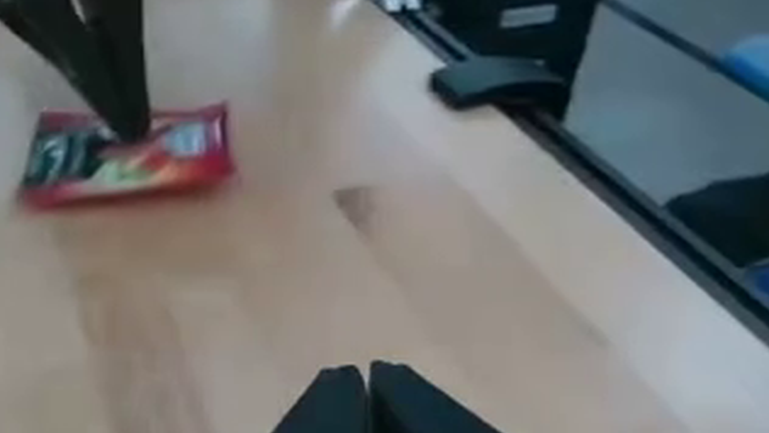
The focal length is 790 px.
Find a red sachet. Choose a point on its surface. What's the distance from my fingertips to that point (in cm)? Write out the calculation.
Where the fingertips would meet: pixel (357, 385), depth ≈ 11.0 cm
Red sachet: pixel (86, 166), depth ≈ 28.8 cm
Ahead = object depth − fingertip depth = 28.8 − 11.0 = 17.8 cm
Right of the fingertips ≈ -8.2 cm
Down from the fingertips ≈ -4.9 cm
Distance = √(ahead² + right² + down²) = √(17.8² + (-8.2)² + (-4.9)²) = 20.2 cm
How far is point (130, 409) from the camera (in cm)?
20.3
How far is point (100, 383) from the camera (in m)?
0.210
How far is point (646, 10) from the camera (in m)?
2.462
